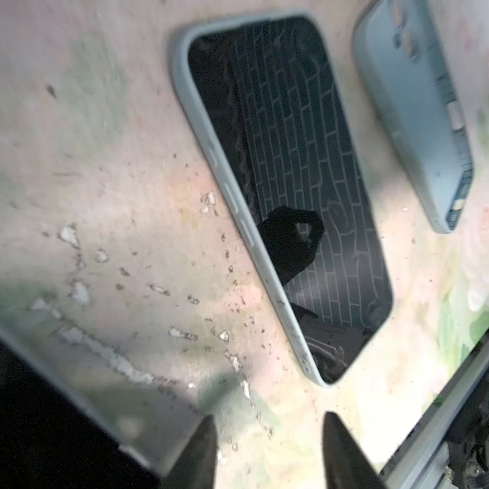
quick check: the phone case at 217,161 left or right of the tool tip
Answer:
left
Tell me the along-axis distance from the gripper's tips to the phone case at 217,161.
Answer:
4.3cm
